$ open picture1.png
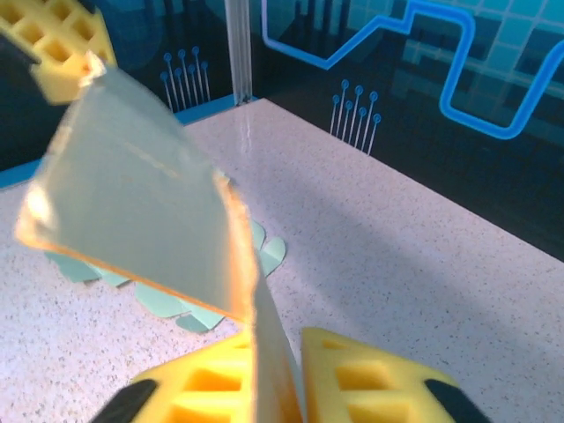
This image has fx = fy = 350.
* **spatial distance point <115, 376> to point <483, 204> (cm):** 60.8
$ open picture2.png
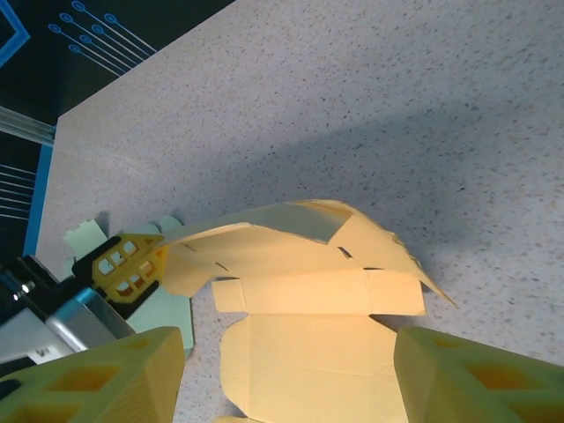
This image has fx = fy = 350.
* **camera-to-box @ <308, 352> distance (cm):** 31.8
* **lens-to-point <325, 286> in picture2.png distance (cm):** 31.3
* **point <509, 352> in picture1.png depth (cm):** 42.5
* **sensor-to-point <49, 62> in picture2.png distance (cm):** 61.8
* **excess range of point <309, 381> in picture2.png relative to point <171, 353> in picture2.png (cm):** 22.7
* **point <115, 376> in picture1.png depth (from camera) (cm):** 39.5
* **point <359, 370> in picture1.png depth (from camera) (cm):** 7.1
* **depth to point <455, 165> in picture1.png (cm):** 59.9
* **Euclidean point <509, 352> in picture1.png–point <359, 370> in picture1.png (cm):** 46.4
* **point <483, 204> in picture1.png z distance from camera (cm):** 59.0
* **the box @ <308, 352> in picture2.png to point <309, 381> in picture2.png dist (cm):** 2.4
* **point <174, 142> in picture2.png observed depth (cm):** 51.0
